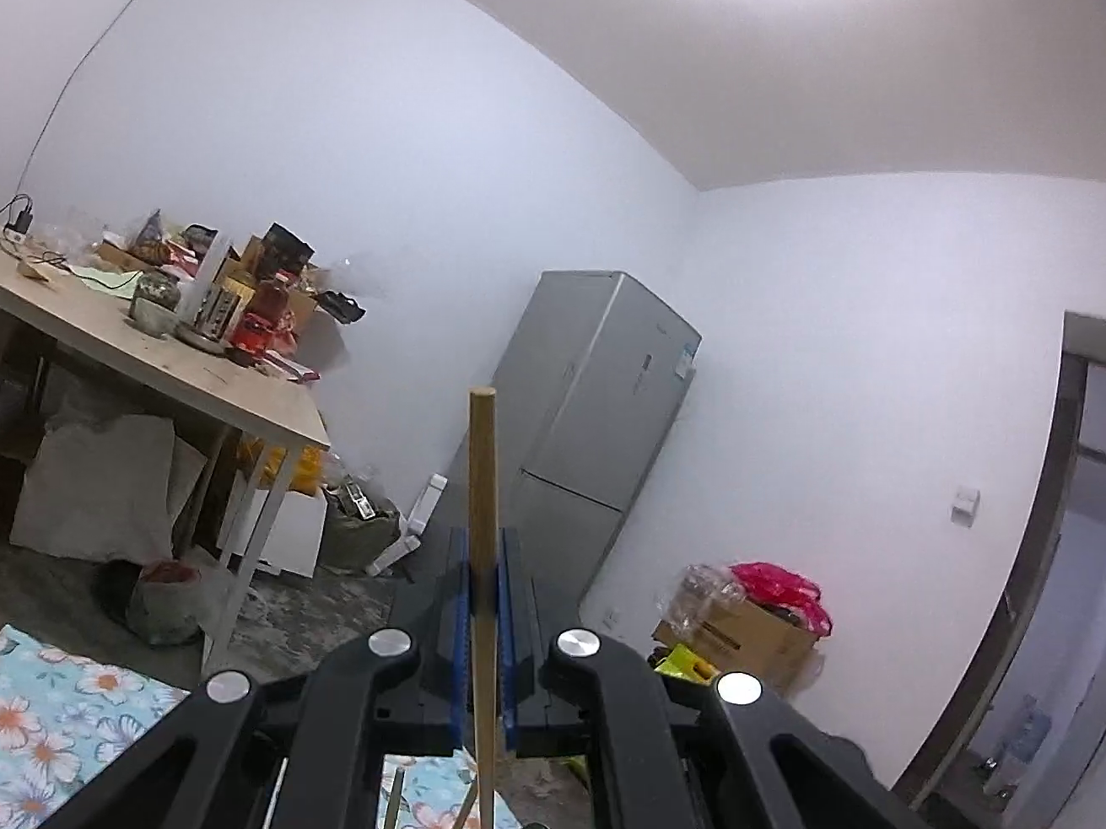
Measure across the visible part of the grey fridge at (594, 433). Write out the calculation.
Actual size ≈ 81.1 cm
Opposite edges: (493, 384), (653, 462)
Apparent size = sqrt((653 - 493)^2 + (462 - 384)^2) = 178 px
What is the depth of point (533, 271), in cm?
250.1
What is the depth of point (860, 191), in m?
1.82
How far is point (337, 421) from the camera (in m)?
2.25
